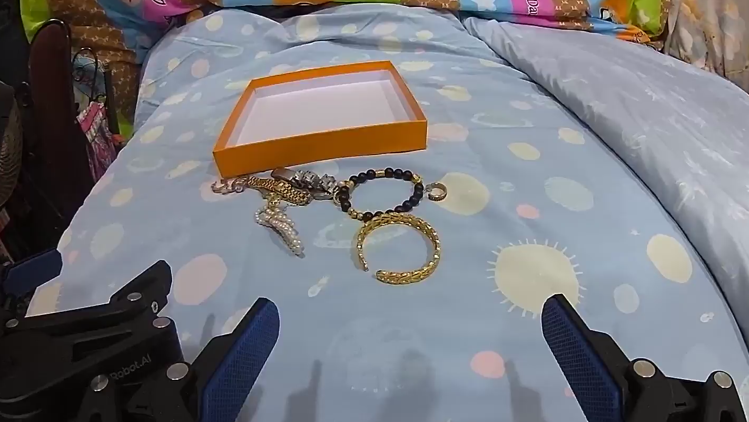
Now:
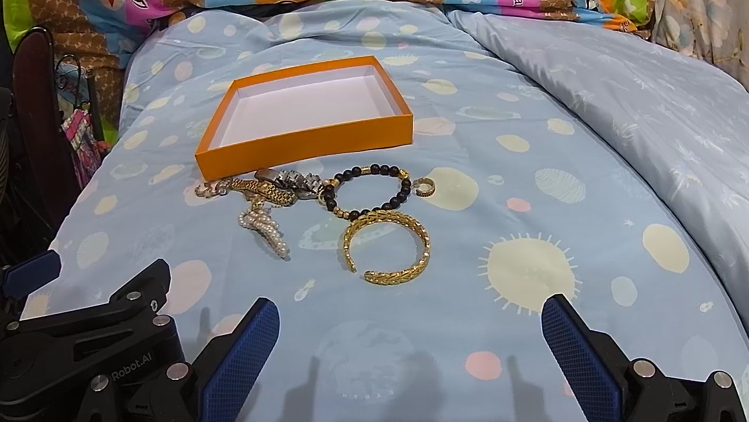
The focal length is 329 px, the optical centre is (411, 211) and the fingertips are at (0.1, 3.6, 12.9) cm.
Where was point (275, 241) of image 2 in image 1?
[291, 239]
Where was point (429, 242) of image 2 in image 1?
[439, 244]
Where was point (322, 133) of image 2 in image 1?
[338, 135]
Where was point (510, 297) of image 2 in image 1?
[516, 300]
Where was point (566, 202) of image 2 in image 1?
[574, 210]
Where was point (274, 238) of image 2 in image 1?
[289, 236]
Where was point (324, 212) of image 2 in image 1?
[339, 213]
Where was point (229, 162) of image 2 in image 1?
[246, 160]
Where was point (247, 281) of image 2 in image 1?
[262, 276]
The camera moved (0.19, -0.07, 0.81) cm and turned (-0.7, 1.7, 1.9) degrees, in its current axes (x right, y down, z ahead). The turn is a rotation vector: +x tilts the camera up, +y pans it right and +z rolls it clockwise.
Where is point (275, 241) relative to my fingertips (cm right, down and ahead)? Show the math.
Same point in image 1: (291, 239)
Lens distortion: small
Corrected for the turn = (291, 239) rotated by (0.7, -1.7, -1.9) degrees = (281, 239)
Disparity in x = 281 - 275 = 6 px, too small to triangulate
Depth by eye ~ 21.2 cm
Right of the camera ~ -9.3 cm
Down from the camera ~ 2.1 cm
From the fingertips = (right, down, depth) - fingertips = (-9.3, 2.1, 21.2) - (0.1, 3.6, 12.9) = (-9.4, -1.5, 8.3) cm
Between the fingers? no
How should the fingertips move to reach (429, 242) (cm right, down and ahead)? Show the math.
Same point in image 1: (439, 244)
Lens distortion: small
Corrected for the turn = (439, 244) rotated by (0.7, -1.7, -1.9) degrees = (430, 239)
Disparity in y = 239 - 242 = -3 px, too small to triangulate
Depth by eye ~ 21.9 cm
Right of the camera = (x - centre x) * depth / focal length = (429 - 411) * 21.9 / 329 = 1.2 cm
Down from the camera = (y - centre y) * depth / focal length = (242 - 211) * 21.9 / 329 = 2.1 cm
From the fingertips = (right, down, depth) - fingertips = (1.2, 2.1, 21.9) - (0.1, 3.6, 12.9) = (1.1, -1.5, 9.0) cm
Between the fingers? no
